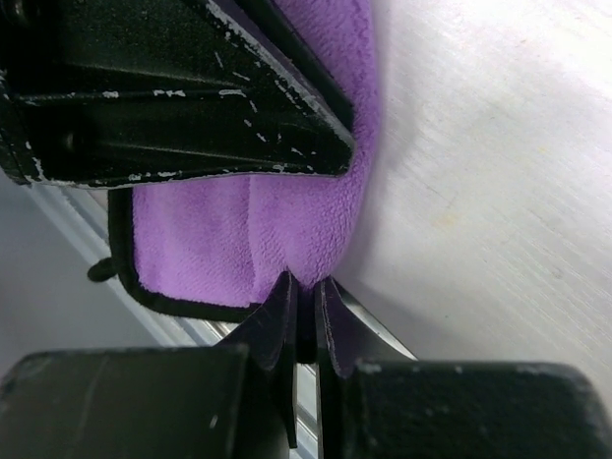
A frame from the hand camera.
The depth of pixel <351, 258> exceeds that of pixel <353, 14> by 1.2 inches.
The depth of pixel <223, 266> exceeds that of pixel <79, 413> by 5.0 inches.
The depth of pixel <212, 224> exceeds that of pixel <145, 97> by 2.5 inches.
Measured in 3D, the distance from pixel <145, 97> to pixel <474, 154> is 3.7 inches.
The camera's distance to pixel <474, 154> comes out to 4.6 inches.
Pixel <223, 266> and pixel <79, 413> sit about 5.0 inches from each other.
The Euclidean distance from pixel <351, 258> to pixel <353, 14> measures 3.3 inches.
